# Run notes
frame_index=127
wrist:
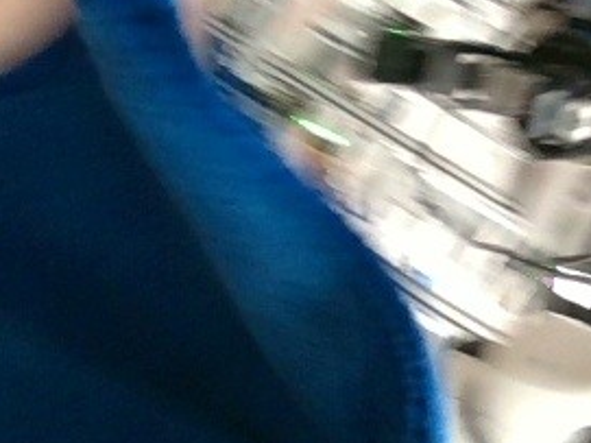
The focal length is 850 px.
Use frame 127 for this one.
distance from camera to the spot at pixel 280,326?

about 15.3 centimeters

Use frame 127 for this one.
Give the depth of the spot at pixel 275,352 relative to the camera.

about 15.5 centimeters

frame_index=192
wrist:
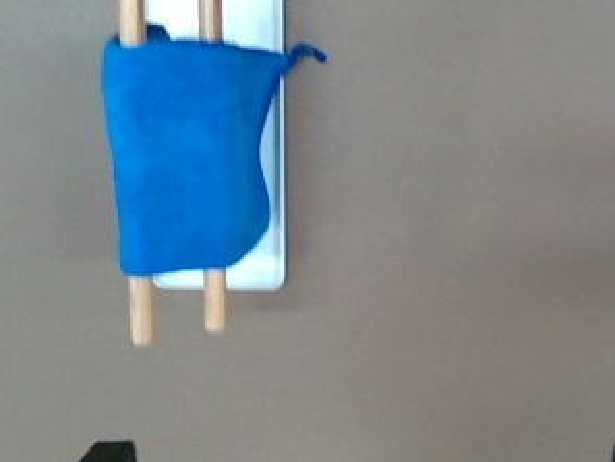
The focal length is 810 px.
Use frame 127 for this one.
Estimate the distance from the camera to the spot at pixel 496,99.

about 47.2 centimeters

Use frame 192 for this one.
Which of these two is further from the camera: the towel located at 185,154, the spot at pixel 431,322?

the spot at pixel 431,322

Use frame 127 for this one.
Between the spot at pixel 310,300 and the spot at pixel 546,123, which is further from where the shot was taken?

the spot at pixel 546,123

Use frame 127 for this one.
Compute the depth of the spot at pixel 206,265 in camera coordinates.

about 16.4 centimeters

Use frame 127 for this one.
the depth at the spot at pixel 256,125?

about 15.5 centimeters

